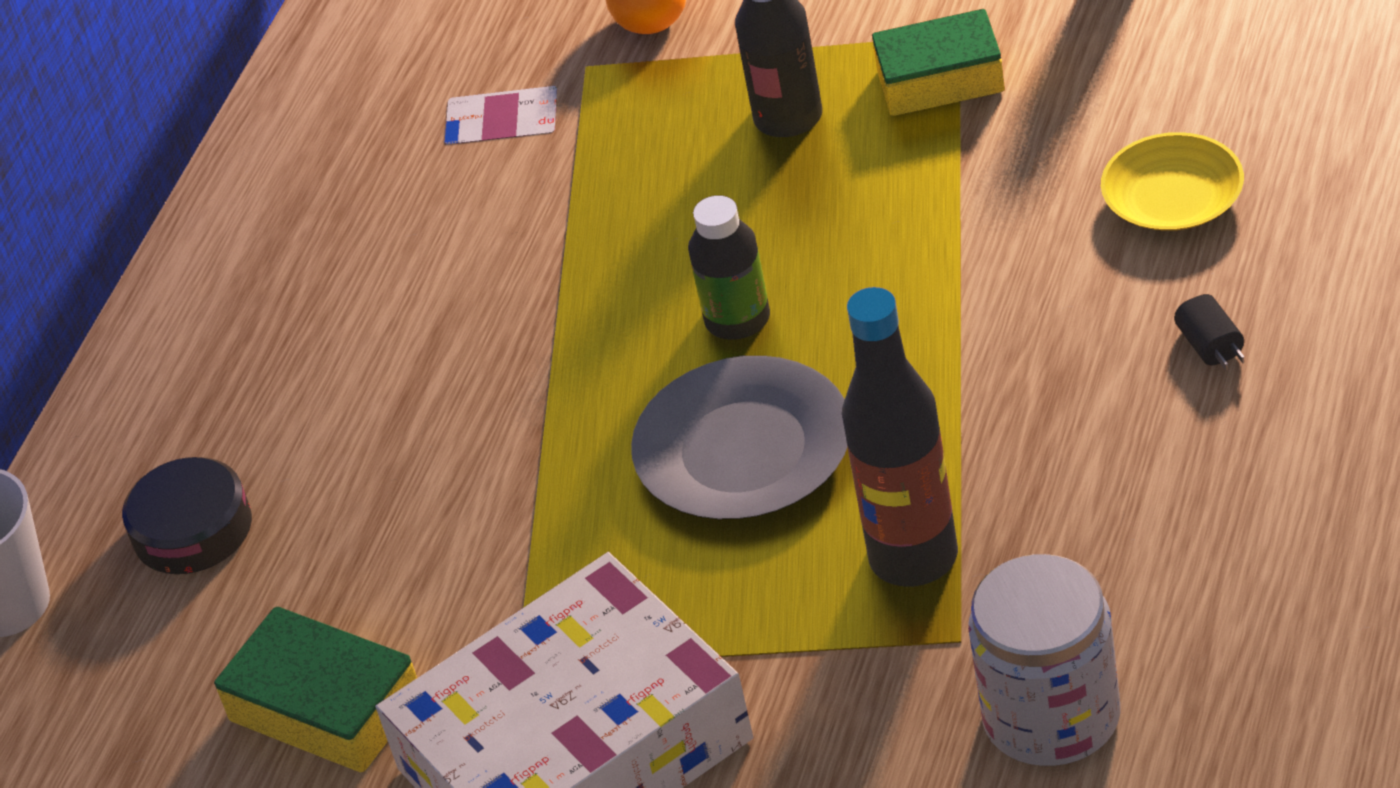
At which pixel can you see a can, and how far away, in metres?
(187,515), 2.325 metres

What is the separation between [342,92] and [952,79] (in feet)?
1.611

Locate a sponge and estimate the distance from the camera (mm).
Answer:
[313,687], 2192 mm

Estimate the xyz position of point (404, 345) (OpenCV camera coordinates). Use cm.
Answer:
(-21.4, -3.5, 246.1)

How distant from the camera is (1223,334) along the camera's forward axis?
90.73 inches

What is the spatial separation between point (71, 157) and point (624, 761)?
896 millimetres

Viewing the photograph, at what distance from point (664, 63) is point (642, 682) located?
677 mm

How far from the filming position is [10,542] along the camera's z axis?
225.9cm

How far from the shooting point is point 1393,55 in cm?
251.2

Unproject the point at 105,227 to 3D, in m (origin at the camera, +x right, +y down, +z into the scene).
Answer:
(-0.490, -0.137, 2.798)

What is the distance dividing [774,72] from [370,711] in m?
0.613

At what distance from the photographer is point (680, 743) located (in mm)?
2110

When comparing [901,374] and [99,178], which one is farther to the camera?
[99,178]

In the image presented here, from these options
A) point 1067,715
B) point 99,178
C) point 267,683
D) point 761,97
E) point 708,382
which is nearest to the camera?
point 1067,715

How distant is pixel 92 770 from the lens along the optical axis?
7.302ft

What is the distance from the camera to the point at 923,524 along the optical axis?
218.4 centimetres

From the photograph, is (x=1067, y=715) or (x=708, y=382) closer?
(x=1067, y=715)

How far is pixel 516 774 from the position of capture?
2080 millimetres

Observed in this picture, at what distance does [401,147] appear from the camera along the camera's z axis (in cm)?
261.5
